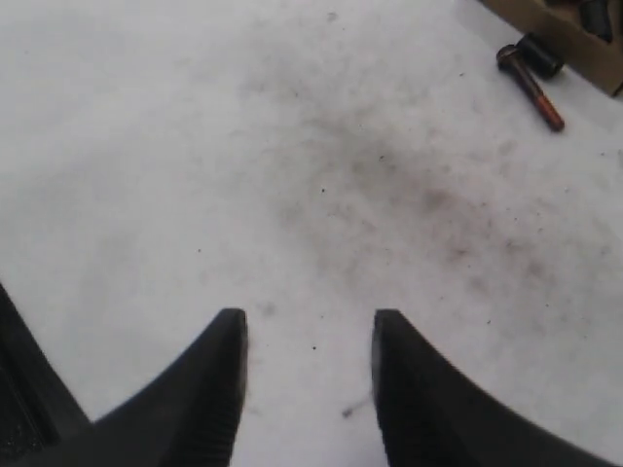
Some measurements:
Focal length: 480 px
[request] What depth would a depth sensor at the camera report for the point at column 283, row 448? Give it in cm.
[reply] around 27.9 cm
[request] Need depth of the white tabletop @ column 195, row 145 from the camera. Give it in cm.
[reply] around 36.8 cm
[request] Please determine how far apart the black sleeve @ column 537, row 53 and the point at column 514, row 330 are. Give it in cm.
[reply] around 20.7 cm
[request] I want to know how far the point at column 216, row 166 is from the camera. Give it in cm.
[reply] around 35.9 cm
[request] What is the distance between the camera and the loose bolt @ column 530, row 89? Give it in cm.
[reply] around 35.6 cm
